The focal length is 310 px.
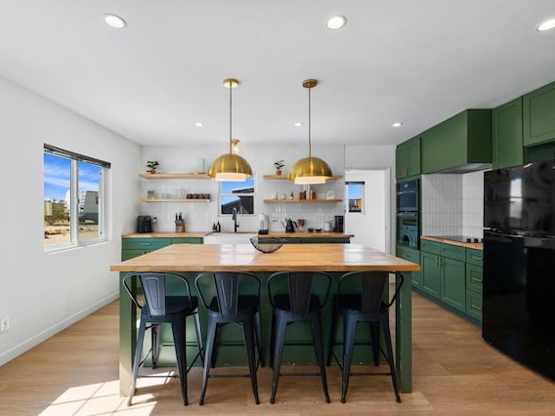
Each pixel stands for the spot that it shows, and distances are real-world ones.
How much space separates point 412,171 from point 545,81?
221cm

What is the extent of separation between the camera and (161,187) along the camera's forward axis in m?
5.49

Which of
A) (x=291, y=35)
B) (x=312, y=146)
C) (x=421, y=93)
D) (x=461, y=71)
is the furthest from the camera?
(x=312, y=146)

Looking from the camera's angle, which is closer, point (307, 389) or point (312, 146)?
point (307, 389)

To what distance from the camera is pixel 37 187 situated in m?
2.97

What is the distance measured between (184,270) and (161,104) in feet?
6.76

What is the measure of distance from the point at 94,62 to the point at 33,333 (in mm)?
2565

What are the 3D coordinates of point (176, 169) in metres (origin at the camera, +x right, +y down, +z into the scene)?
(-1.82, -0.69, 5.50)

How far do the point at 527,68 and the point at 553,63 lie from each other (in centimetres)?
16

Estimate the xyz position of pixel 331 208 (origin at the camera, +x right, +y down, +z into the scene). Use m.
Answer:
(0.97, 0.01, 5.54)

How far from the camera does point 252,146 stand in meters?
5.48

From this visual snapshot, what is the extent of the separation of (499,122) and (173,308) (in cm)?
384

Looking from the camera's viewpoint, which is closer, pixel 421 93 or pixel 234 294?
pixel 234 294

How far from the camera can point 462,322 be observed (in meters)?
3.59

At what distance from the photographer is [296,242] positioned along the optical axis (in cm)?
491

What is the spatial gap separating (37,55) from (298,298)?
102 inches

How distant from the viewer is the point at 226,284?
6.61 feet

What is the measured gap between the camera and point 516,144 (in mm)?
3233

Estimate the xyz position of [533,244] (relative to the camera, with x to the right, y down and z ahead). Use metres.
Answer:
(2.01, 0.29, 2.46)

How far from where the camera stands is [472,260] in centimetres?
347

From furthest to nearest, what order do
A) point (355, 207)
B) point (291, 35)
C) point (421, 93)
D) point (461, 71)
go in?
point (355, 207)
point (421, 93)
point (461, 71)
point (291, 35)

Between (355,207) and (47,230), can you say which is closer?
(47,230)

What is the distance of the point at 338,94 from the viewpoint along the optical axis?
3073mm
